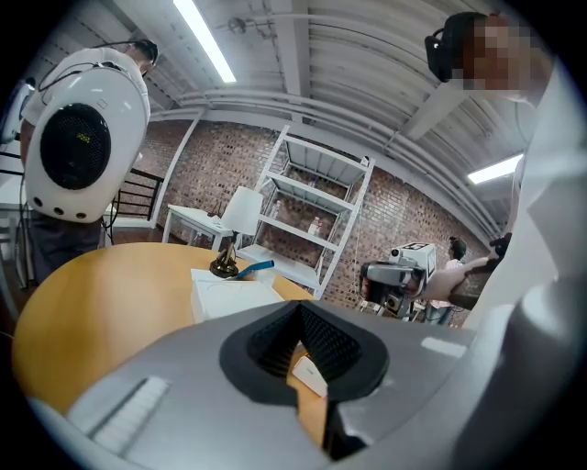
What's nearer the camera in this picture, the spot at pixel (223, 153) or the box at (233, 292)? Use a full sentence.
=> Measured from the camera, the closer of the spot at pixel (223, 153) and the box at (233, 292) is the box at (233, 292).
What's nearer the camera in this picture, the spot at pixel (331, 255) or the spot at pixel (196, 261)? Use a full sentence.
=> Measured from the camera, the closer of the spot at pixel (331, 255) and the spot at pixel (196, 261) is the spot at pixel (196, 261).
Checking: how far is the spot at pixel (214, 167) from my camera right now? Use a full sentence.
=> From the viewpoint of this photo, the spot at pixel (214, 167) is 6.8 ft away.
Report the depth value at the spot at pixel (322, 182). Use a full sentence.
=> The spot at pixel (322, 182) appears at a camera distance of 6.1 ft.
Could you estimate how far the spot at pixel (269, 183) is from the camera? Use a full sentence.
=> The distance between the camera and the spot at pixel (269, 183) comes out to 6.2 ft.
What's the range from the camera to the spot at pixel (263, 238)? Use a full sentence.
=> The distance between the lens and the spot at pixel (263, 238) is 6.4 ft.
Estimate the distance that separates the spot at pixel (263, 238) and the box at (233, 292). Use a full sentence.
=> Taking depth into account, the spot at pixel (263, 238) and the box at (233, 292) are 5.3 ft apart.
